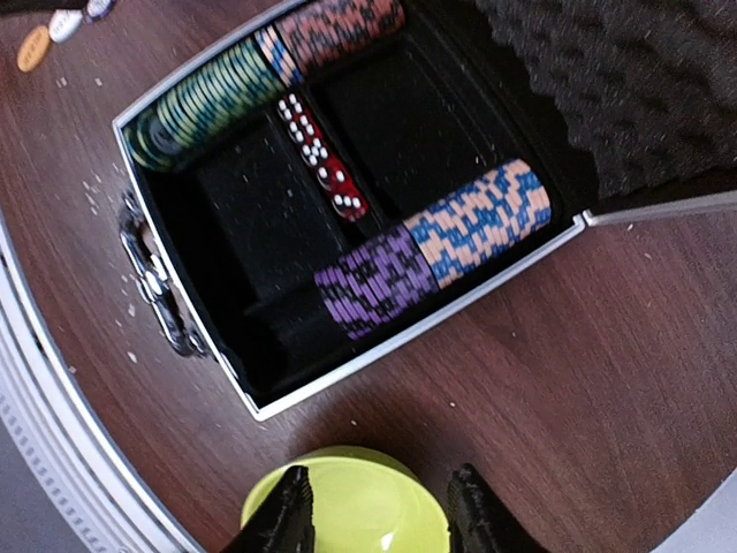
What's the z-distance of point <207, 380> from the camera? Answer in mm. Approximately 230 mm.
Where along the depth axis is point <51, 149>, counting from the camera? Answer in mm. The depth is 237 mm.
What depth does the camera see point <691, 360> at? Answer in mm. I'd estimate 211 mm.
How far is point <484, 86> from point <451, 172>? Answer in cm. About 5.3 cm apart.
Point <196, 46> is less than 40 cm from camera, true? Yep
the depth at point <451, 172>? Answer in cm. I'd say 21.5 cm.
